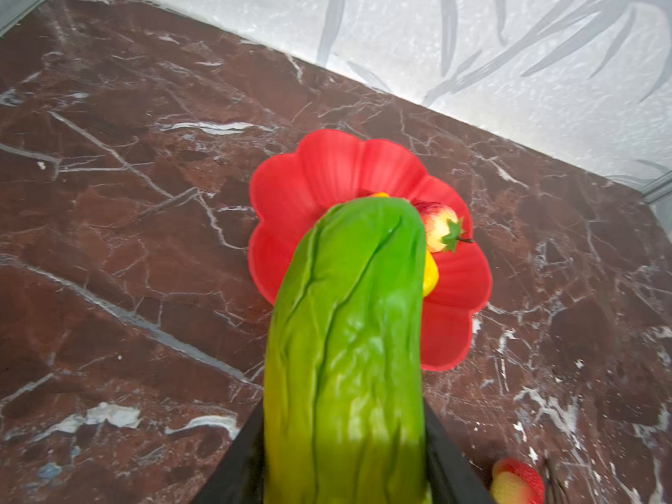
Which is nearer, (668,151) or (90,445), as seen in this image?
(90,445)

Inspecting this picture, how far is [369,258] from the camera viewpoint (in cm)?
7.5

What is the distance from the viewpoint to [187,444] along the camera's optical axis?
20.5cm

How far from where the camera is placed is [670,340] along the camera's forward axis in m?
0.426

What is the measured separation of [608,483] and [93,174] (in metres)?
0.591

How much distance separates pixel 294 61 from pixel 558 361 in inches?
21.11

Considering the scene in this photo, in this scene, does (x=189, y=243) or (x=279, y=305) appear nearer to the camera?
(x=279, y=305)

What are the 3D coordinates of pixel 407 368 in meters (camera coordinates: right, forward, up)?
(0.018, 0.071, -0.027)

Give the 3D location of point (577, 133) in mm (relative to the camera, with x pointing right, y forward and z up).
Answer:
(493, 559, 225)

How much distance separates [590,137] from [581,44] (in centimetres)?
20.4

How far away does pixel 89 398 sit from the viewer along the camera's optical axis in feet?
0.658

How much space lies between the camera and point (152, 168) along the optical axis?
0.955ft

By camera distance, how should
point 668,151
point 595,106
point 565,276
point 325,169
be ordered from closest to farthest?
1. point 325,169
2. point 565,276
3. point 595,106
4. point 668,151

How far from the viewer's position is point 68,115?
28.9 cm

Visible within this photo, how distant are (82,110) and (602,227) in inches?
31.25

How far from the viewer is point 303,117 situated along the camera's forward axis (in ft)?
1.286

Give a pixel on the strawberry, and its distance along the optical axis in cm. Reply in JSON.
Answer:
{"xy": [437, 227], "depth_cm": 29.4}

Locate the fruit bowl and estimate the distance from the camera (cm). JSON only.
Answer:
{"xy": [326, 166], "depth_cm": 32.1}

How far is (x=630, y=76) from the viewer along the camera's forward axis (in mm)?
469
